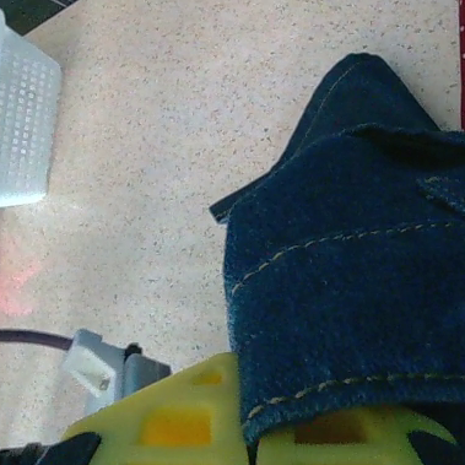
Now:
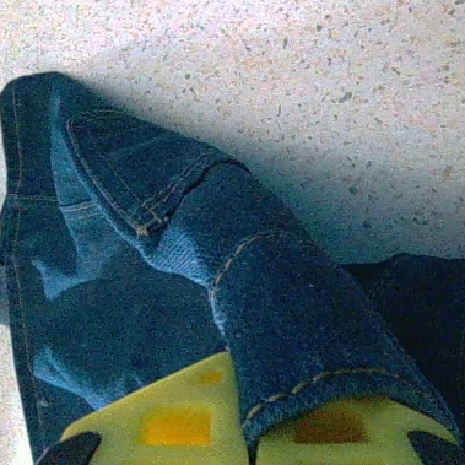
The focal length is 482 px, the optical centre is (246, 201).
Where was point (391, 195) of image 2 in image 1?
hidden
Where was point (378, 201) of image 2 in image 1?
hidden
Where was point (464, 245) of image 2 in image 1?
hidden
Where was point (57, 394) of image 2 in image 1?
hidden
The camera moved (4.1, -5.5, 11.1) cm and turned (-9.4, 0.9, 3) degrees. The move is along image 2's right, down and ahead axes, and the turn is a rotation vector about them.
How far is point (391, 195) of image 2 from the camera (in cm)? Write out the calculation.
In image 1: hidden, so can't triangulate
Depth by eye ≈ 21.4 cm
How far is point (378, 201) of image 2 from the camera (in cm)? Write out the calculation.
In image 1: hidden, so can't triangulate
Depth by eye ≈ 21.8 cm
